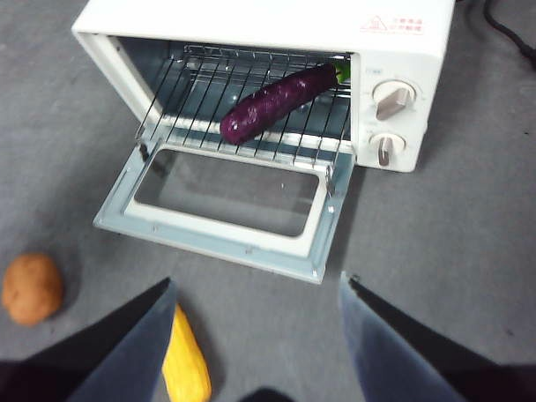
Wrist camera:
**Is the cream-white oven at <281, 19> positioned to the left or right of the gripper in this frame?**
right

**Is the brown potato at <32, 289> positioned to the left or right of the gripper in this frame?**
left

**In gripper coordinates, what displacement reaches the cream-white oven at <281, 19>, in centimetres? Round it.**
right 2, then up 10, then forward 27

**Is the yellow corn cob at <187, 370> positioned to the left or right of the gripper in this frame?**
left

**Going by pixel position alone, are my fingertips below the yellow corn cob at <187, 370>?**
no

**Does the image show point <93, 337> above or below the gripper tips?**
below

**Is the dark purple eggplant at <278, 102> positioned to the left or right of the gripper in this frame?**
right

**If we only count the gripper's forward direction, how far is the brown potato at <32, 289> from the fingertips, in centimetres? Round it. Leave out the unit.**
28

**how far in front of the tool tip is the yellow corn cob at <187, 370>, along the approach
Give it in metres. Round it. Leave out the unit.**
0.20

